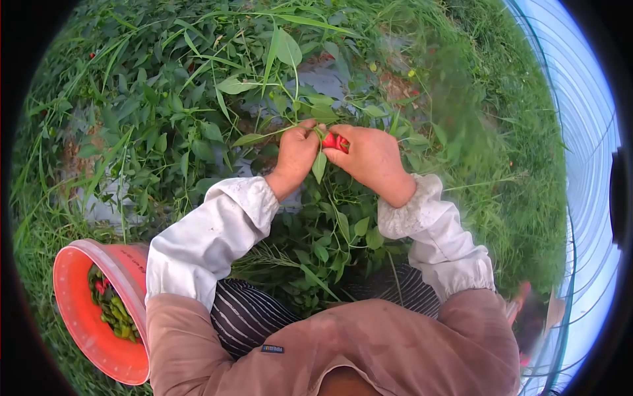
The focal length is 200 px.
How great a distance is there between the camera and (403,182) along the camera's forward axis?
0.262 metres

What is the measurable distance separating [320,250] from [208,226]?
0.202m

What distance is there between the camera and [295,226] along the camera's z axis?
486mm

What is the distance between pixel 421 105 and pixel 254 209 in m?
0.820

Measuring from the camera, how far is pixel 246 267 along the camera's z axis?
50.0 cm

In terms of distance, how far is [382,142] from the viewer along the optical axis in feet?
0.881

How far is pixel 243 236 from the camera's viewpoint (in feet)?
0.883

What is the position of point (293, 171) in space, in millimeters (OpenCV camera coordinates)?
(-37, -43, 307)

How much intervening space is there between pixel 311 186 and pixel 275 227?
0.592ft

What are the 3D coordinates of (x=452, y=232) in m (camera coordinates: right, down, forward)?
(0.203, 0.050, 0.253)

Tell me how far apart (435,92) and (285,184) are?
0.737 metres

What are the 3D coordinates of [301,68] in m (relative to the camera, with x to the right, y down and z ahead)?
(-0.053, -0.426, 0.563)

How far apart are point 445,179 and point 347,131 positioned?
45.1 centimetres

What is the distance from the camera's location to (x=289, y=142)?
31.2 cm

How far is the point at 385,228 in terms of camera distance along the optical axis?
11.18 inches

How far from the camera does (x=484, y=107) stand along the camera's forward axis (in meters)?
0.857

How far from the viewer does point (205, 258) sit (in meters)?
0.224

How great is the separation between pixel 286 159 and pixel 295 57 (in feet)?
0.525
